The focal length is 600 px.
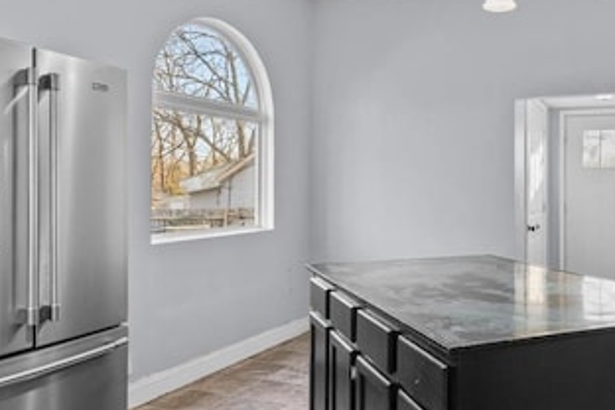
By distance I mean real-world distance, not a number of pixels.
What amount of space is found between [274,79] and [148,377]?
241 cm

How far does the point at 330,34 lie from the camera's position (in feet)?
17.7

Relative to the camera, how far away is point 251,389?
3989mm

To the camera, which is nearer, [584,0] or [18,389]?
[18,389]

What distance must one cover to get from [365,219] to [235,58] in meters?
1.69

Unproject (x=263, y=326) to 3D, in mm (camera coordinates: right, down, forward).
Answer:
(-307, 934, 4882)

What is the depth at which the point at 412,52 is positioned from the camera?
499 centimetres

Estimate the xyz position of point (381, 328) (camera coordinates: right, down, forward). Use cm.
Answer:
(24, 40, 195)

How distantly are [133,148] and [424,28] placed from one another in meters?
2.52

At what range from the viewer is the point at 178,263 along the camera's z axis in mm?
4114

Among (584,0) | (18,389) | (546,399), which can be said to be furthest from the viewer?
(584,0)

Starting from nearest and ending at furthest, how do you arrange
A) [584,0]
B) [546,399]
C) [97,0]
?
[546,399], [97,0], [584,0]

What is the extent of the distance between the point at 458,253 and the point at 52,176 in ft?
10.8

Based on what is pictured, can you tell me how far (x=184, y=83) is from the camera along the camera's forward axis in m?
4.28

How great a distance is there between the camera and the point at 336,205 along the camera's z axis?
212 inches

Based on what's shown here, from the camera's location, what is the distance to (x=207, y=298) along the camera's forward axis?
4.34 meters

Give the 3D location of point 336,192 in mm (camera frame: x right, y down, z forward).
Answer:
(276, -117, 5389)

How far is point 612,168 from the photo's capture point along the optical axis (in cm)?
450

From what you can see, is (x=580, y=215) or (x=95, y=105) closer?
(x=95, y=105)

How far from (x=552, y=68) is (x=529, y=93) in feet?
0.87

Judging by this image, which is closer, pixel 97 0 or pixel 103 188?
pixel 103 188

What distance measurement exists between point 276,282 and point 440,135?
179 cm

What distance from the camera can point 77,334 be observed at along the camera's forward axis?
2450 mm
